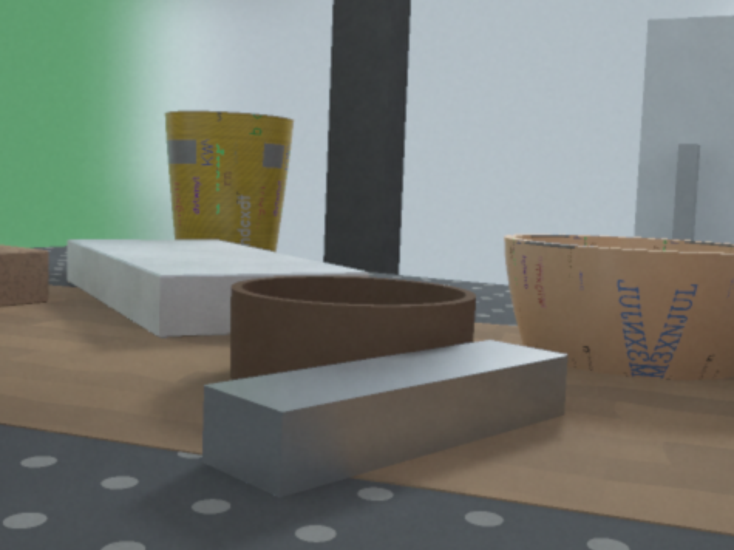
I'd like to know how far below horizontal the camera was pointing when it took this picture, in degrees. ~6 deg
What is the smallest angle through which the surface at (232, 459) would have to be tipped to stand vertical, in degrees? ~0 deg
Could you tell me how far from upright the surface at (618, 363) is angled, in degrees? ~19 deg
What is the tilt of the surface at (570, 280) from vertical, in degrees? ~10 deg
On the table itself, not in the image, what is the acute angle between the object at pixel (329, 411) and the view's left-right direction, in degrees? ~44 deg
